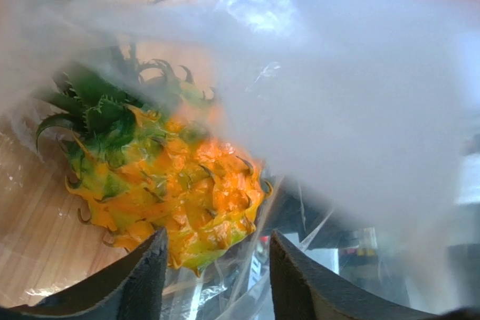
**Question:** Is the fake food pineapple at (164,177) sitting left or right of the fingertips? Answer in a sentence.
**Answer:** To grasp the fake food pineapple at (164,177), the jaws have to slide left.

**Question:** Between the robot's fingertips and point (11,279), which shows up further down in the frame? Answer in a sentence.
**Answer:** Point (11,279) is further down in the frame.

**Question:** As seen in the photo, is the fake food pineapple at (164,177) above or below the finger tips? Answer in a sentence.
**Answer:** In the photo, the fake food pineapple at (164,177) is above the finger tips.

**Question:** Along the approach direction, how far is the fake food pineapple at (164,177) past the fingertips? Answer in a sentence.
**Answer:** Moving straight along its axis, the tool tip reaches the level of the fake food pineapple at (164,177) after 3.8 cm.

